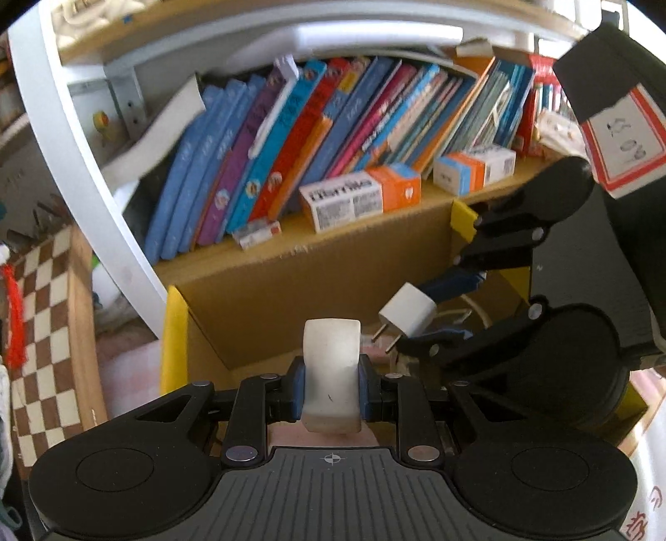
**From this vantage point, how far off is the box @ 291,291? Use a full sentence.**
The box @ 291,291 is at a depth of 0.24 meters.

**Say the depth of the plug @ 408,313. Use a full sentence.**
The camera's distance to the plug @ 408,313 comes out to 0.19 meters.

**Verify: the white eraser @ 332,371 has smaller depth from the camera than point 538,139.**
Yep

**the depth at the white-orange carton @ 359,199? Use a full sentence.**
The camera sees the white-orange carton @ 359,199 at a depth of 0.35 meters.

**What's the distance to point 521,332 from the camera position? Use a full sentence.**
The distance between the lens and point 521,332 is 0.11 meters.

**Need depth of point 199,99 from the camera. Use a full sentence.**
From where the picture was taken, point 199,99 is about 0.24 meters away.

